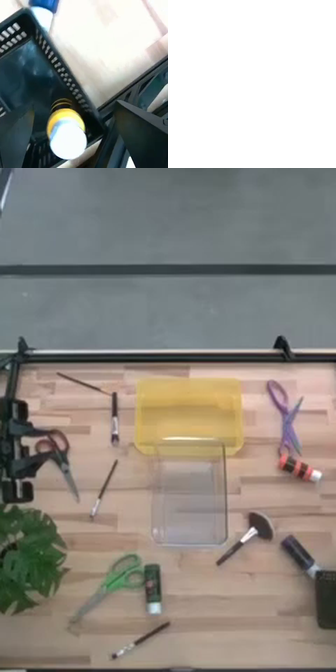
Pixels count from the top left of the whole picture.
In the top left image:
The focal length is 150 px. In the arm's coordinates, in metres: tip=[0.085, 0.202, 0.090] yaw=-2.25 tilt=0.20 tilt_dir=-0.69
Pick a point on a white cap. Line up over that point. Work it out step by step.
White cap: pixel (64, 129)
Where the gripper would land: (73, 89)
Error right in the image ≈ -0.010 m
Error up in the image ≈ -0.017 m
Image right, in the arm's axes = (cos(yaw), sin(yaw)) = (cos(-2.25), sin(-2.25)) = (-0.628, -0.778)
Image up, in the arm's axes = (-sin(yaw), cos(yaw)) = (0.778, -0.628)
Move = error right × image right + error up × image up = -0.010 × (-0.628, -0.778) + (-0.017) × (0.778, -0.628) = (-0.007, 0.018) m
Target = tip + move = (0.085, 0.202) + (-0.007, 0.018) = (0.078, 0.220) m
Distance to move = √((-0.007)² + 0.018²) = 0.019 m
Lined up before moving (within 0.02 m)? 0.019 < 0.02, so yes
